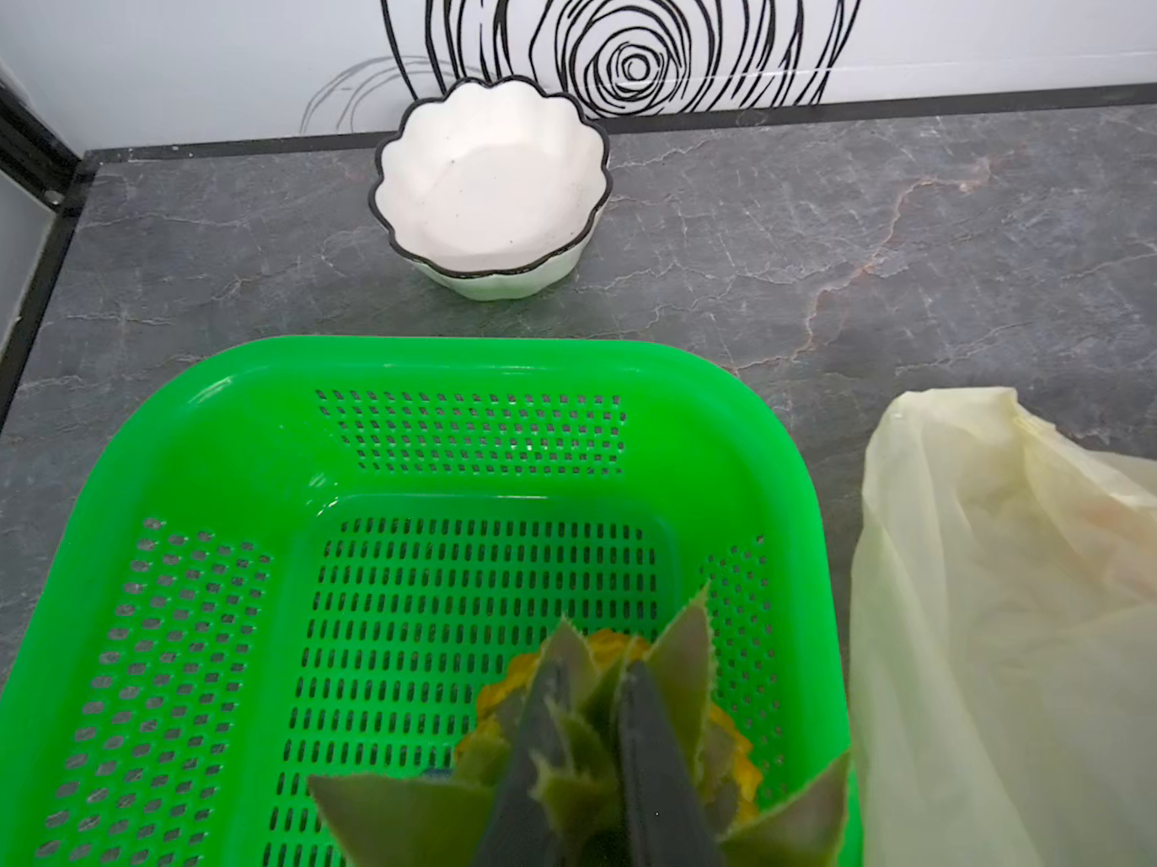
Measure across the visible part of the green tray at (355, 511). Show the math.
True span ≈ 26.4 cm
Opposite edges: (40, 602), (831, 602)
Span in the image = 831 - 40 = 791 px
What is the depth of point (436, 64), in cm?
39.3
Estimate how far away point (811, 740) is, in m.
0.172
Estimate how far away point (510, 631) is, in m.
0.268
